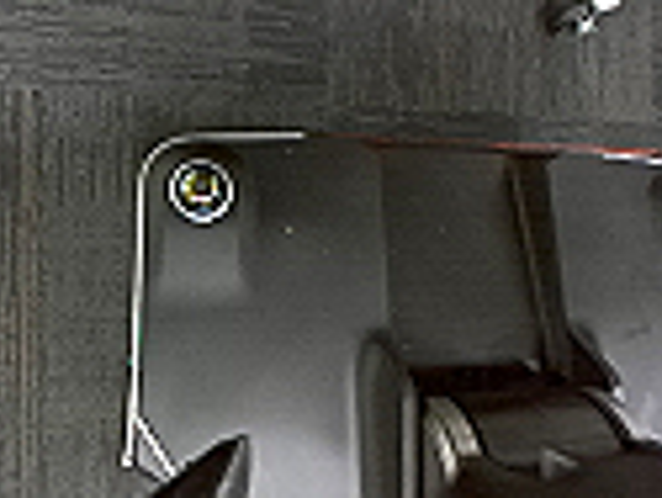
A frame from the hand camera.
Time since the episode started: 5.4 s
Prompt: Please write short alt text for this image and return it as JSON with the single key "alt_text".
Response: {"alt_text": "Blurry view of a dark, round-cornered object with a pale edge over dark grey carpet"}

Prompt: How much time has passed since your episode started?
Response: 5.4 seconds

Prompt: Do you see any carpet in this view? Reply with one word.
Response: Yes

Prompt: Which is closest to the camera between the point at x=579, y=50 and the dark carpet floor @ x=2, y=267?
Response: The dark carpet floor @ x=2, y=267.

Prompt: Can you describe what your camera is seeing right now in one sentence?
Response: A blurry view of a dark, smooth object with a rounded, light-edged corner and a bright ringed circle near that corner, set against a dark grey textured carpet, with black parts that may be my gripper at the bottom.

